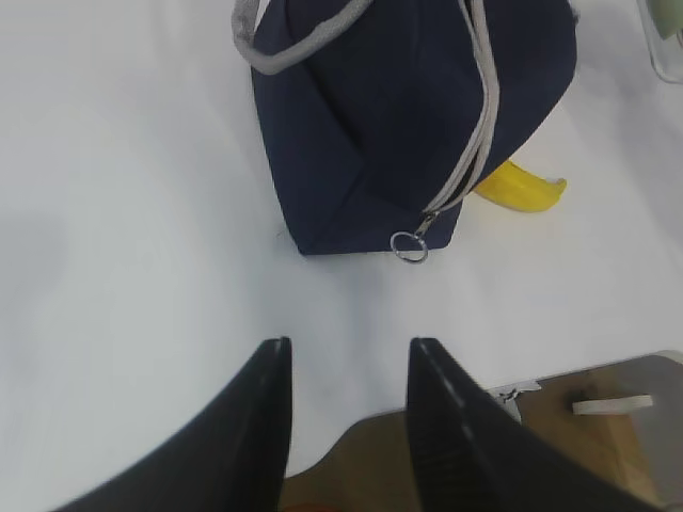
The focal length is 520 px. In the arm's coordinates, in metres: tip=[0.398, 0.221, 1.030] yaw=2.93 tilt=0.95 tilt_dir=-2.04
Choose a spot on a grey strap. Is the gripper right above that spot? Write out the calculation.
Grey strap: pixel (269, 64)
Going straight down, the gripper lands at: (208, 489)
Error right in the image ≈ -0.009 m, ignoring height (the point only appears right of the landing spot because of the viewpoint)
Error up in the image ≈ 0.234 m
Image right, in the arm's axes = (cos(yaw), sin(yaw)) = (cos(2.93), sin(2.93)) = (-0.978, 0.210)
Image up, in the arm's axes = (-sin(yaw), cos(yaw)) = (-0.210, -0.978)
Move = error right * image right + error up * image up = -0.009 * (-0.978, 0.210) + 0.234 * (-0.210, -0.978) = (-0.040, -0.231) m
New position = tip + move = (0.398, 0.221) + (-0.040, -0.231) = (0.358, -0.010) m
Distance to move = sqrt((-0.040)^2 + (-0.231)^2) = 0.234 m
Lined up (within 0.02 m)? 0.234 >= 0.02, so no
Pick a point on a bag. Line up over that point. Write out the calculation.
Bag: pixel (387, 122)
Going straight down, the gripper lands at: (208, 489)
Error right in the image ≈ 0.056 m
Error up in the image ≈ 0.175 m
Image right, in the arm's axes = (cos(yaw), sin(yaw)) = (cos(2.93), sin(2.93)) = (-0.978, 0.210)
Image up, in the arm's axes = (-sin(yaw), cos(yaw)) = (-0.210, -0.978)
Move = error right * image right + error up * image up = 0.056 * (-0.978, 0.210) + 0.175 * (-0.210, -0.978) = (-0.092, -0.159) m
New position = tip + move = (0.398, 0.221) + (-0.092, -0.159) = (0.306, 0.062) m
Distance to move = sqrt((-0.092)^2 + (-0.159)^2) = 0.184 m
Lined up before moving (within 0.02 m)? 0.184 >= 0.02, so no
